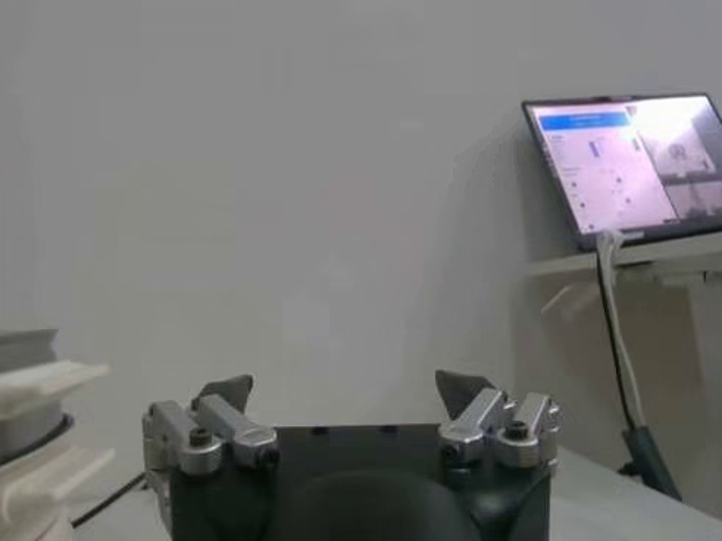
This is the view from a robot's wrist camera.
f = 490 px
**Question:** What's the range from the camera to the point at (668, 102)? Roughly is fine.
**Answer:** I'd say 786 millimeters.

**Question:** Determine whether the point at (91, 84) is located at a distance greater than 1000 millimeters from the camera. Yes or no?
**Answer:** no

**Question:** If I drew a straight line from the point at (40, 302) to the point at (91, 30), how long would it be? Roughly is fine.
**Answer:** Just about 361 millimeters.

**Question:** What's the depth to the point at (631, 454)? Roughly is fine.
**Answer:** I'd say 499 millimeters.

